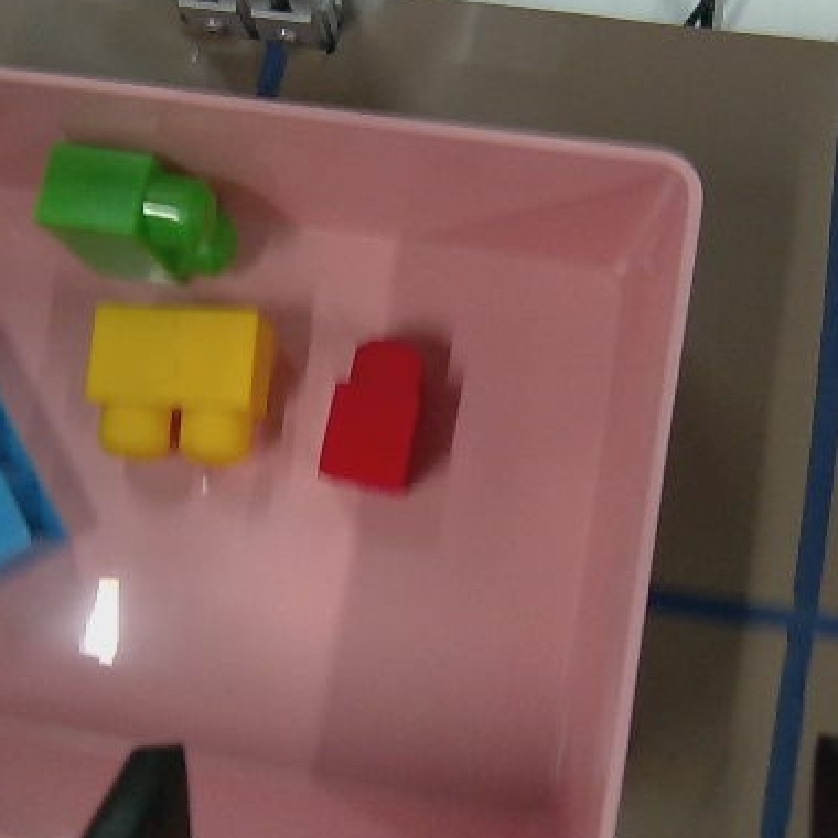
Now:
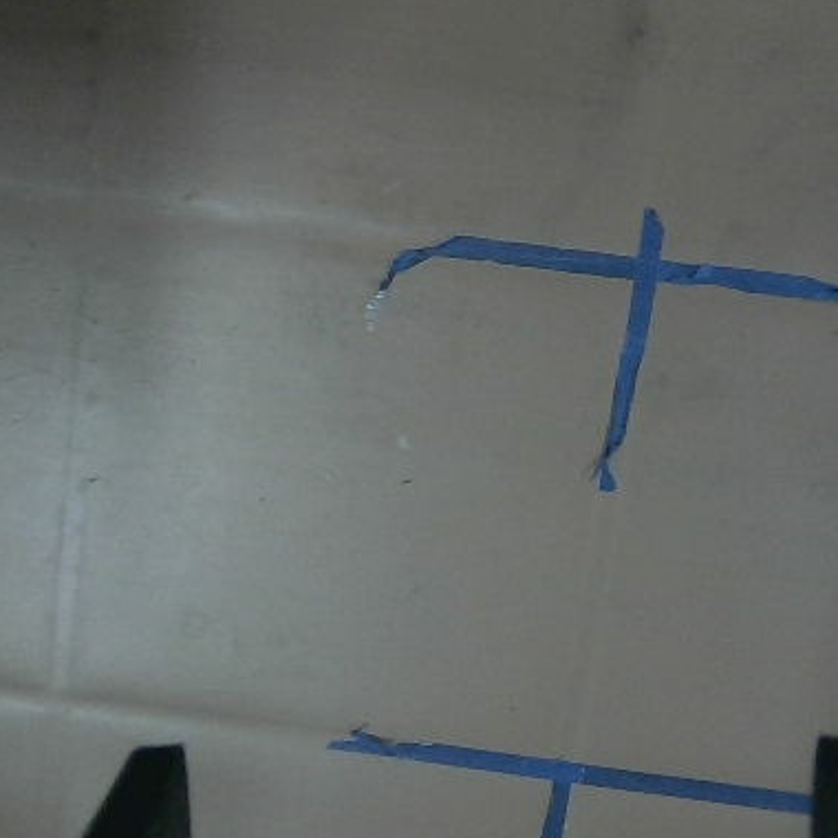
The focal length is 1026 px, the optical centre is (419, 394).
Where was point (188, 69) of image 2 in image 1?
out of view
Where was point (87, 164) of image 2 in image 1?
out of view
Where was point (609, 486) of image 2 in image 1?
out of view
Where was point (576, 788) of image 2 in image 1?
out of view
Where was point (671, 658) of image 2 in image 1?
out of view
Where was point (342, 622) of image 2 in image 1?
out of view
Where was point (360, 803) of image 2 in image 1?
out of view
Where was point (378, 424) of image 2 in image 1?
out of view
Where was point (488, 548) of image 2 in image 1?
out of view
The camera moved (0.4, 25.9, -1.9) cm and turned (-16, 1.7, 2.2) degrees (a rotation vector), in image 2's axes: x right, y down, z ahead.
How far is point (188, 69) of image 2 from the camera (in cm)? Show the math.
Same point in image 1: out of view, so can't triangulate
Estimated depth ≈ 45.3 cm
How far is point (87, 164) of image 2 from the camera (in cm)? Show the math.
Same point in image 1: out of view, so can't triangulate
Estimated depth ≈ 46.2 cm
